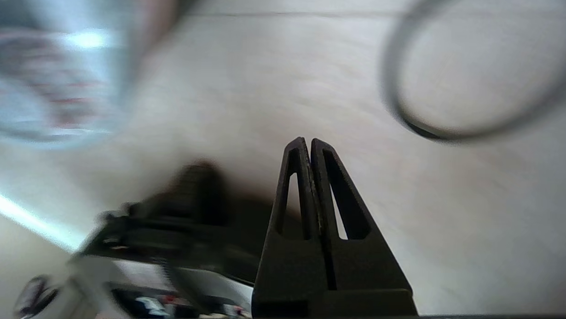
the depth at the point at <318, 43>? Round it. ~44 cm
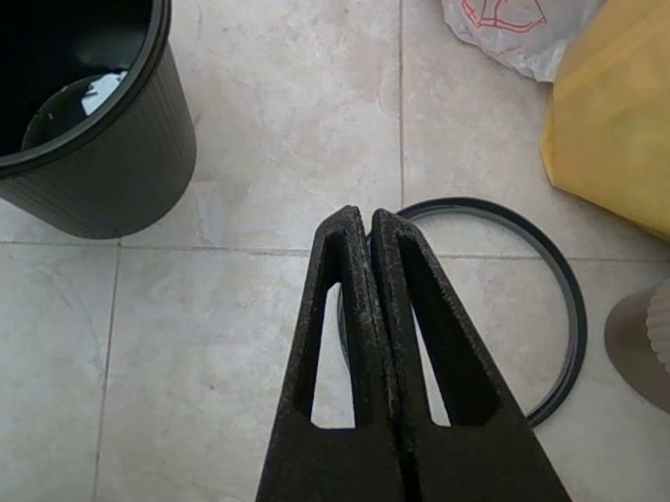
the depth at the point at <568, 390>? Round it. ~65 cm
